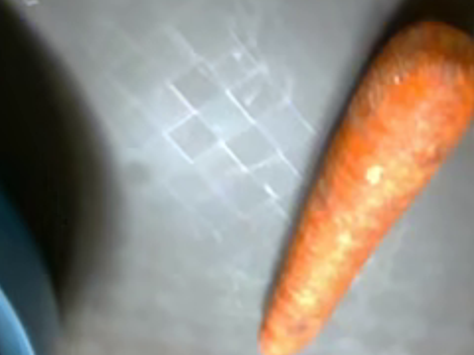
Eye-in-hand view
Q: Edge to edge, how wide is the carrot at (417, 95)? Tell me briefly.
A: Best guess: 0.025 metres.
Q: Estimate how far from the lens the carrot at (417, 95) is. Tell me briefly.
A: I'd say 0.149 metres.
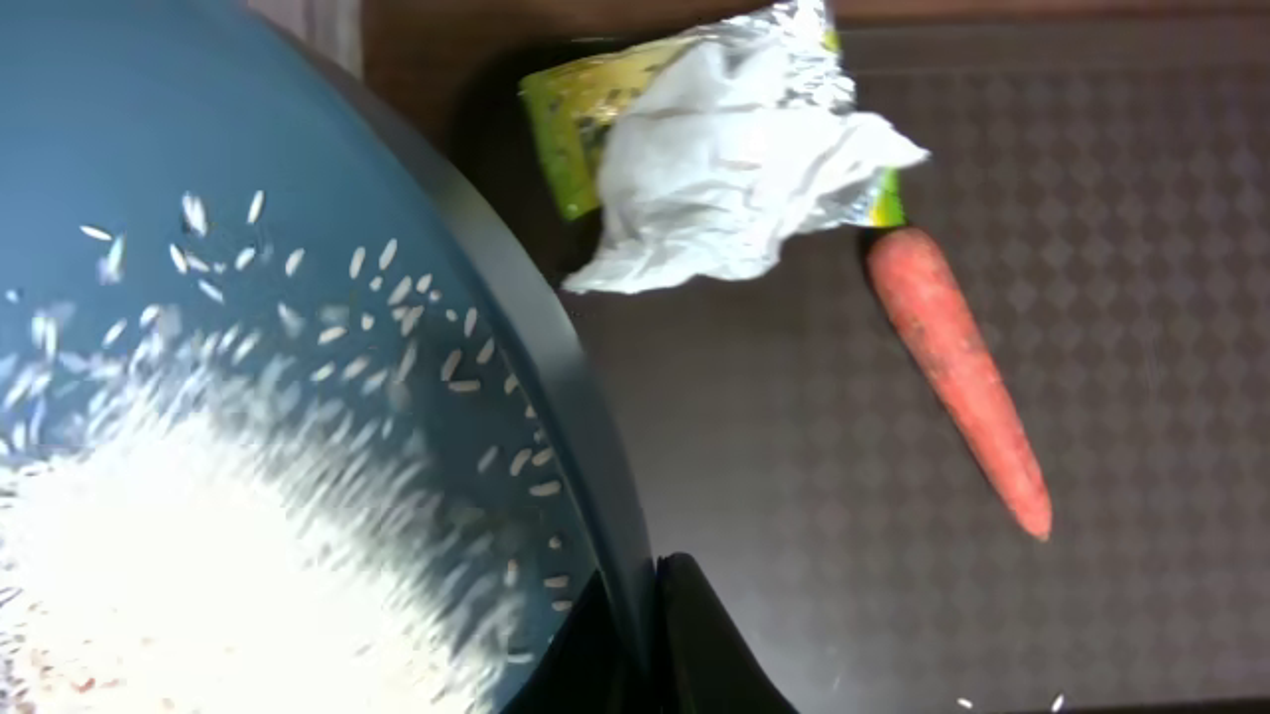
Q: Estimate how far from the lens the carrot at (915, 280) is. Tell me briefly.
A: I'd say 0.245 metres.
